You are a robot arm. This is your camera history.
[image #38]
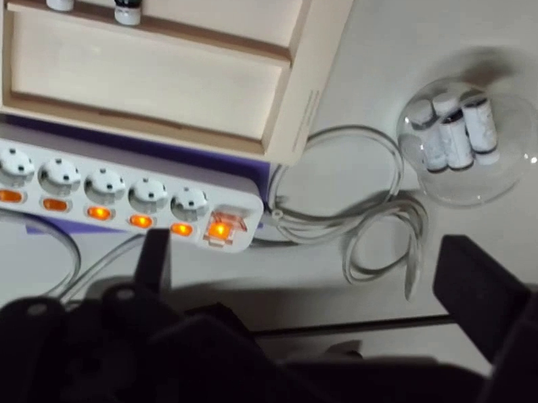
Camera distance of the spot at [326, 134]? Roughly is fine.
536 millimeters
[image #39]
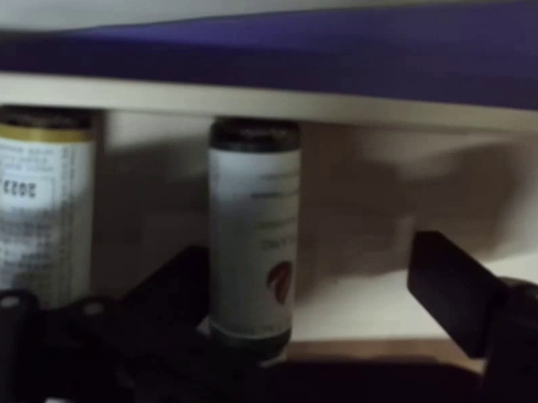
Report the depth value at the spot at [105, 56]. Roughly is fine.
136 millimeters
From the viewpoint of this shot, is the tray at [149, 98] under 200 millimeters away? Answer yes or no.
yes
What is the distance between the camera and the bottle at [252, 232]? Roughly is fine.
131 millimeters
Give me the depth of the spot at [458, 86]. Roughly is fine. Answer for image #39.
175 millimeters
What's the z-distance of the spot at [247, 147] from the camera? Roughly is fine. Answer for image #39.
126 millimeters
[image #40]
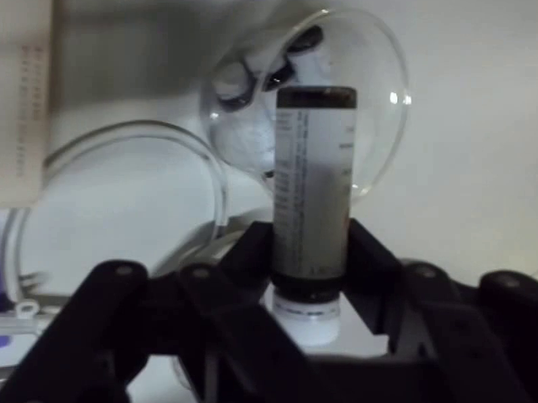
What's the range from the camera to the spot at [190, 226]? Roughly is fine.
345 millimeters
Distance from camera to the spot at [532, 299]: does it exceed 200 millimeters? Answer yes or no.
no
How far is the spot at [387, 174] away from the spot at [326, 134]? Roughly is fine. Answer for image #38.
94 millimeters
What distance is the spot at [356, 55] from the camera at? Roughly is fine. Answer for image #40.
392 millimeters
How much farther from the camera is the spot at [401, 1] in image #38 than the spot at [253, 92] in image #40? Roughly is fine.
165 millimeters
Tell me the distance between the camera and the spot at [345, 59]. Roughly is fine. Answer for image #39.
161 millimeters
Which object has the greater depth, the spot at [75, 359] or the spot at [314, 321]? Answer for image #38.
the spot at [314, 321]
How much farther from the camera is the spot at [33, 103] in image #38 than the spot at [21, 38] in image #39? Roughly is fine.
331 millimeters
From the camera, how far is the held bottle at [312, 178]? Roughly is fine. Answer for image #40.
143 millimeters
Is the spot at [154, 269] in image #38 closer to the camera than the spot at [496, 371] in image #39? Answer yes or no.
no
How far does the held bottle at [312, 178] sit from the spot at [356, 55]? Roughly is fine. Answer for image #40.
276 millimeters
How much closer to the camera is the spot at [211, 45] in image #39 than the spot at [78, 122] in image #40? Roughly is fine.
135 millimeters
